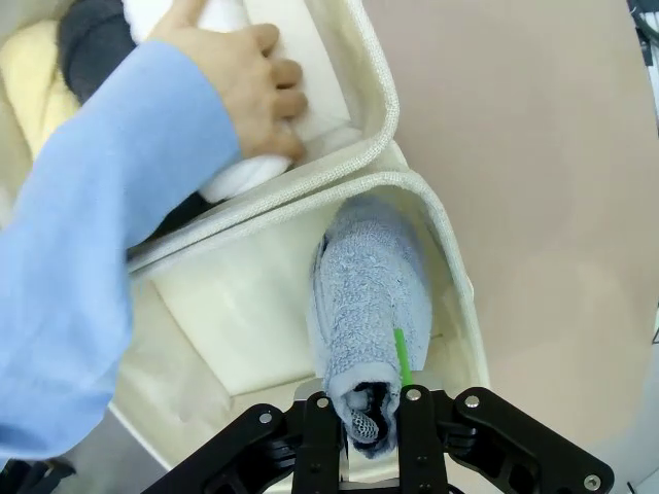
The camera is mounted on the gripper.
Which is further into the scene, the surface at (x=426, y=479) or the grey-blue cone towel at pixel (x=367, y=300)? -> grey-blue cone towel at pixel (x=367, y=300)
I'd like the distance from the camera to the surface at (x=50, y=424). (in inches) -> 6
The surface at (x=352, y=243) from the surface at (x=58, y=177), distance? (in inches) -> 6
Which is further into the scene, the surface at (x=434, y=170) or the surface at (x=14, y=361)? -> surface at (x=434, y=170)
